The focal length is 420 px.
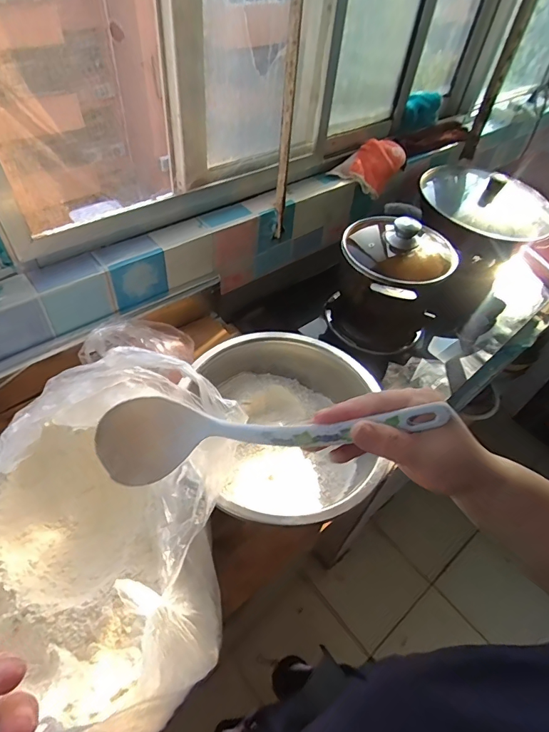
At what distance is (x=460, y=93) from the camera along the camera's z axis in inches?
47.88

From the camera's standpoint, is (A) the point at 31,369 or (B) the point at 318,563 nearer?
(A) the point at 31,369

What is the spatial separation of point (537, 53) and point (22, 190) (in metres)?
1.612

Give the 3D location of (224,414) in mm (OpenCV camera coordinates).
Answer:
(-52, 50, 434)

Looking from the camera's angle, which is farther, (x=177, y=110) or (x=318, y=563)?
(x=318, y=563)

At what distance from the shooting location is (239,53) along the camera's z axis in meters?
0.646

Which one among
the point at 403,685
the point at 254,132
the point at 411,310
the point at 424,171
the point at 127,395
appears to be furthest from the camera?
the point at 424,171

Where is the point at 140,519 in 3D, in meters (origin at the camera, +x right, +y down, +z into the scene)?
(-0.163, 0.186, 0.511)

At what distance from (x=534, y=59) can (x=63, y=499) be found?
1.794 metres

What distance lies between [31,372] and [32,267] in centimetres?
16.5

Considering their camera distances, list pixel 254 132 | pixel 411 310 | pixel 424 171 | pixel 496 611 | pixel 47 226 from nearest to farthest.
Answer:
pixel 47 226 → pixel 254 132 → pixel 411 310 → pixel 424 171 → pixel 496 611

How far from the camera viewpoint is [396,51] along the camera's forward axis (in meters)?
0.907

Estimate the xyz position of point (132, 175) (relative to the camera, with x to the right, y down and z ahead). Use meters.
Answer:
(-0.216, -0.290, 0.641)

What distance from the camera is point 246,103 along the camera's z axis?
2.337 feet

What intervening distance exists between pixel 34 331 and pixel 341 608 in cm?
117.4

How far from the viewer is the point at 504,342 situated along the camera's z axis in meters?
0.938

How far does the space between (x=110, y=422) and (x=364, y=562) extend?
1.243 m

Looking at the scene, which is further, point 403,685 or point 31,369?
point 31,369

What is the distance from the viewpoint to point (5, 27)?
0.445 meters

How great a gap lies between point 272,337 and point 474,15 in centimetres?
109.4

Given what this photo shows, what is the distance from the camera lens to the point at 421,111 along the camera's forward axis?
105.5cm

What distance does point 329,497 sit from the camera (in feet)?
1.905

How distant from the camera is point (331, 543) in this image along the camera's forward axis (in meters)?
1.356
